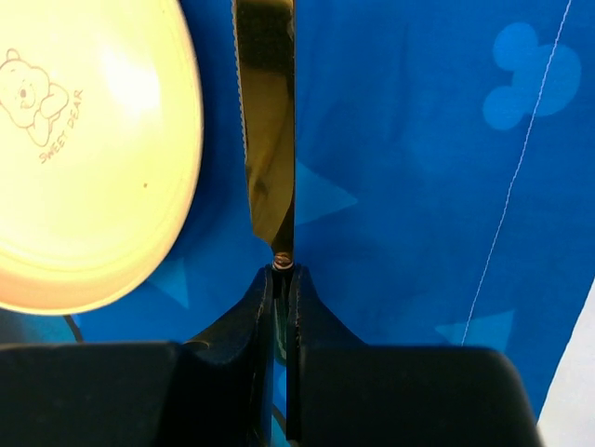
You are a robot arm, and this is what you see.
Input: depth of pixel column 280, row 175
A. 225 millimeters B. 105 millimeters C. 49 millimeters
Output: B. 105 millimeters
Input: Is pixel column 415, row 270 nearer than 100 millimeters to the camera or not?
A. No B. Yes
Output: A. No
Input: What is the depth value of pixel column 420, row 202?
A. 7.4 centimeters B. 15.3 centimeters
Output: B. 15.3 centimeters
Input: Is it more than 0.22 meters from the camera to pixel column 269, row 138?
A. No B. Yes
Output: A. No
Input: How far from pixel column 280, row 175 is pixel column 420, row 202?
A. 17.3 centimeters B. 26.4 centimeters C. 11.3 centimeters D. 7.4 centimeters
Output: D. 7.4 centimeters
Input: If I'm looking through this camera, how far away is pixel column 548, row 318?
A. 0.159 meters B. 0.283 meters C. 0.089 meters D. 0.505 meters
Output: A. 0.159 meters
